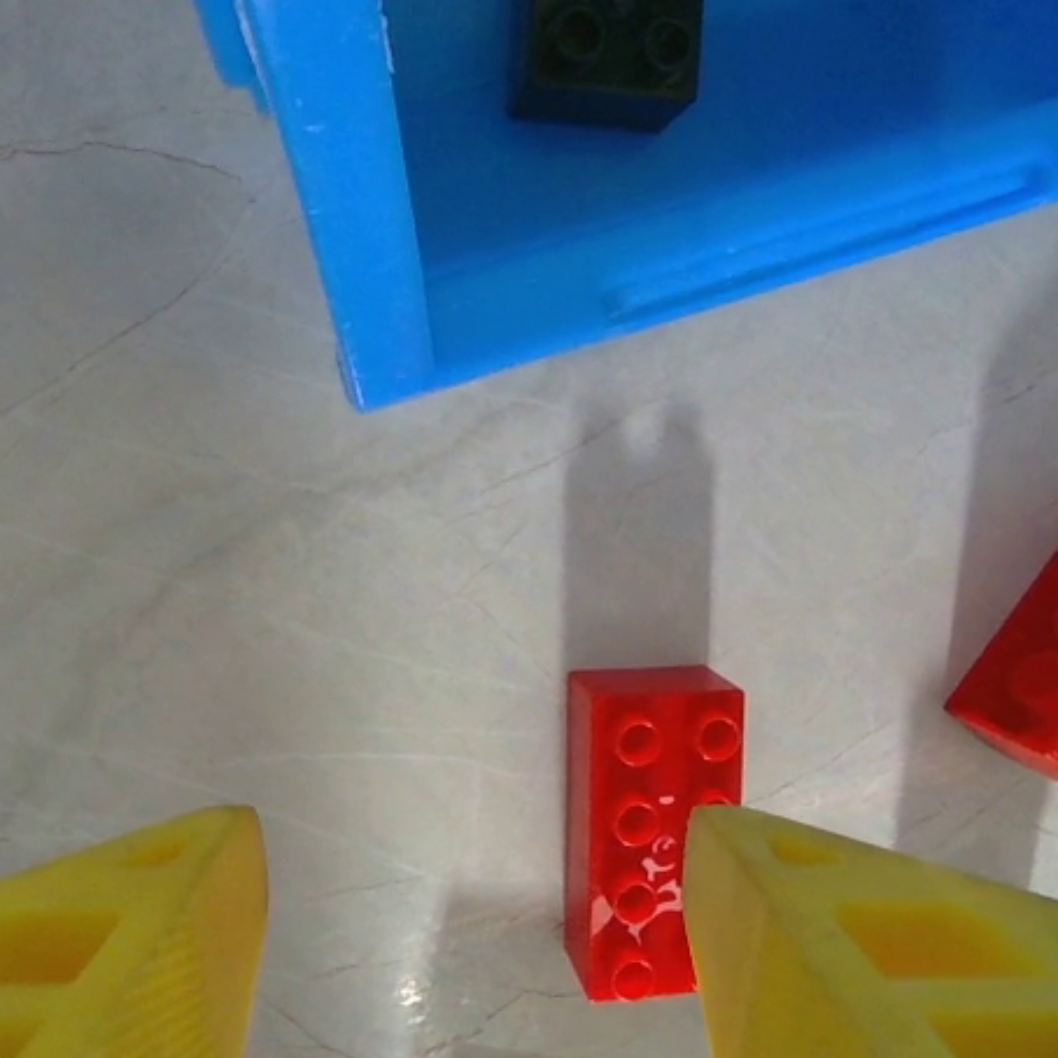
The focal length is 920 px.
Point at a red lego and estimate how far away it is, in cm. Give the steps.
Pixel: (658, 730)
Edges: (650, 997), (657, 668)
Apparent size = sqrt((657 - 650)^2 + (997 - 668)^2) = 329 px
True size: about 6.4 cm
Depth = focal length * true size / apparent size = 920 * 6.4 / 329 = 17.9 cm
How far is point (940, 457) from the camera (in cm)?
20.3
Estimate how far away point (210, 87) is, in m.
0.173
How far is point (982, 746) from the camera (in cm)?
21.1
